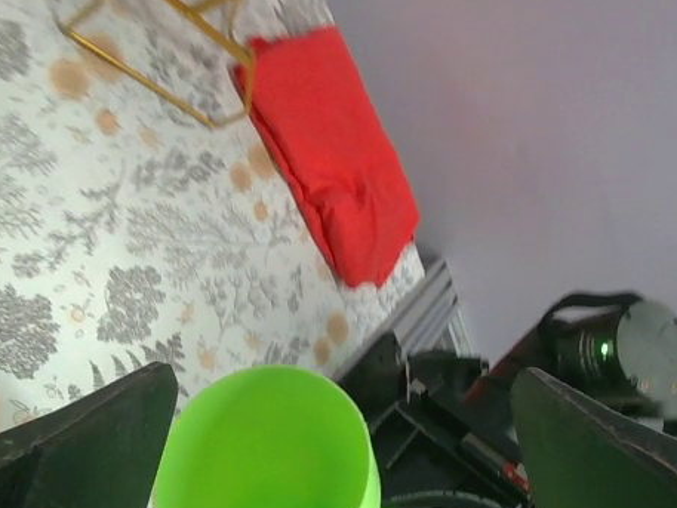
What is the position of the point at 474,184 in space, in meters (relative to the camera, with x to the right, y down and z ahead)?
(0.194, -0.098, 0.827)

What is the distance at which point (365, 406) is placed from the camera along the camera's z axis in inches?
24.56

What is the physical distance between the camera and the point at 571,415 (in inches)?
4.12

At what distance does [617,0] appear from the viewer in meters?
0.659

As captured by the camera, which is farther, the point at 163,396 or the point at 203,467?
the point at 203,467

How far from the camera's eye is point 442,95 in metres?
0.793

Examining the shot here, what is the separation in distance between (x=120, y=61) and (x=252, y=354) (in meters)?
0.278

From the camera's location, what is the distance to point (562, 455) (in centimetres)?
10.8

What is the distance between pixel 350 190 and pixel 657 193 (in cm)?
39.0

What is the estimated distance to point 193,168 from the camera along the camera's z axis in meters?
0.531

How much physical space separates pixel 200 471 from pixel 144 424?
108 millimetres

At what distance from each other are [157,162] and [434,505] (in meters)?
0.353

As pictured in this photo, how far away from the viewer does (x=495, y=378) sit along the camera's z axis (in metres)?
0.373

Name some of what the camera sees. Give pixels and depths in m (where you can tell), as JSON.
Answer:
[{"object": "green glass", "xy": [265, 479]}, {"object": "rack", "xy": [177, 2], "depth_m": 0.488}]

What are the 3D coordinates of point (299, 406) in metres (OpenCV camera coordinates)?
(-0.016, 0.063, 0.233)

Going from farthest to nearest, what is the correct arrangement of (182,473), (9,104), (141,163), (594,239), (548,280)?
(548,280), (594,239), (141,163), (9,104), (182,473)

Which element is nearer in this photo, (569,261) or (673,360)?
(673,360)

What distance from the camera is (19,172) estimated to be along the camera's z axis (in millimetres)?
403
